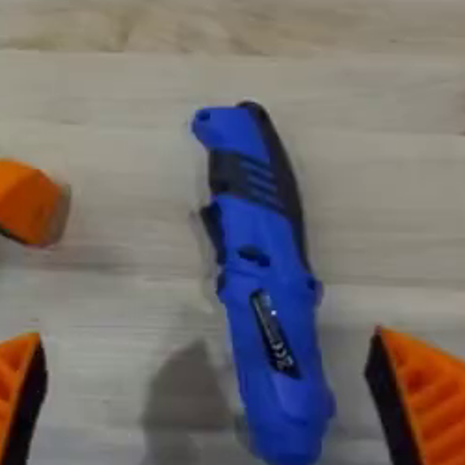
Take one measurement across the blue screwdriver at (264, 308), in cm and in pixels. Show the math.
Real size ≈ 5.0 cm
Endpoints: (228, 316), (319, 296)
Apparent size = √((319 - 228)² + (316 - 296)²) = 93 px
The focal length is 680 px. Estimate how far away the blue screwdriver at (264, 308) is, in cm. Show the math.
Distance = focal length × real size / apparent size = 680 × 5.0 / 93 = 36.6 cm
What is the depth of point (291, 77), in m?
0.408
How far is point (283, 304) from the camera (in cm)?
35.6
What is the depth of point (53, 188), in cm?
39.2
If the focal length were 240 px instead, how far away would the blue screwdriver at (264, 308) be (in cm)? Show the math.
Distance = focal length × real size / apparent size = 240 × 5.0 / 93 = 12.9 cm
